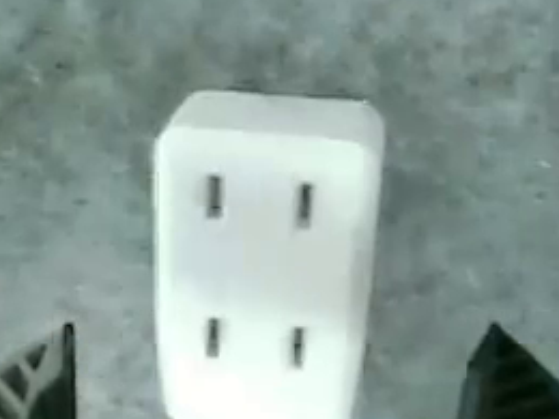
camera range to the spot at (433, 61)	5.4 in.
estimated depth of the spot at (293, 220)	5.0 in.
depth at the spot at (138, 293)	6.0 in.
the spot at (220, 267) distance to camera	5.1 in.
the spot at (16, 168) z-depth	5.9 in.
3D distance between the spot at (138, 293) and the spot at (454, 140)	2.1 in.
the spot at (293, 220) distance from the spot at (16, 168)	1.9 in.
the spot at (454, 140) depth value	5.5 in.
